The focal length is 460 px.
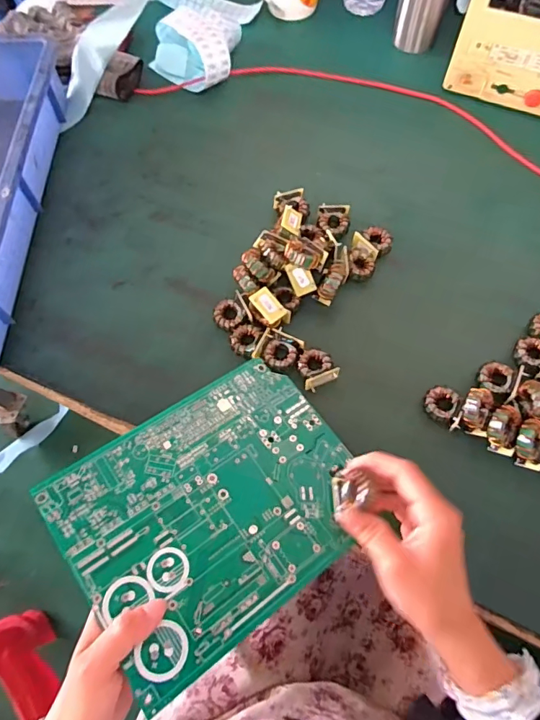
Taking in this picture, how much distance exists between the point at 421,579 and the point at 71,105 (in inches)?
26.38

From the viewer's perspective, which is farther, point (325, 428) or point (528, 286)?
point (528, 286)

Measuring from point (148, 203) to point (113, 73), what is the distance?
0.20 meters

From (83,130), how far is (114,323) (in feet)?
0.94

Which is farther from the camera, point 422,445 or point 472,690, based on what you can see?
point 422,445

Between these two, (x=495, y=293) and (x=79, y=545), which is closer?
(x=79, y=545)

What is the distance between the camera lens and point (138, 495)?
35.9 centimetres

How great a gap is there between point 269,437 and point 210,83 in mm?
482

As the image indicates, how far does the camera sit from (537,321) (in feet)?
1.54

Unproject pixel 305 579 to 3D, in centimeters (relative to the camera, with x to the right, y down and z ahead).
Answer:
(2.7, 16.5, 34.6)

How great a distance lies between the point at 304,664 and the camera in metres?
0.49

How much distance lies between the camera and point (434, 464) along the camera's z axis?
1.428ft

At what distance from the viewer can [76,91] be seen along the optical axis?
0.60 m

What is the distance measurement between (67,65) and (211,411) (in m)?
0.52

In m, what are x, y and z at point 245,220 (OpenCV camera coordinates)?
(-0.028, -0.162, 0.537)

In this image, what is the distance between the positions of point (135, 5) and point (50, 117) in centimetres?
20.1

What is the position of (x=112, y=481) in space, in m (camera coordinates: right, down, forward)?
(-0.123, 0.095, 0.361)

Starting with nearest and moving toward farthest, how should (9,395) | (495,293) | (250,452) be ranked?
(250,452) < (495,293) < (9,395)

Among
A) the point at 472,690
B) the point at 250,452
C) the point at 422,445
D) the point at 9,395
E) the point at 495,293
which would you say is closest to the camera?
the point at 472,690

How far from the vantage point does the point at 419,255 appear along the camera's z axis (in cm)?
51.2

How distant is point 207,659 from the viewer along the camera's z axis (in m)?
0.31

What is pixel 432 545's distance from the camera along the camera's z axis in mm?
317

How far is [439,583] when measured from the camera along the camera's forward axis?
313 mm
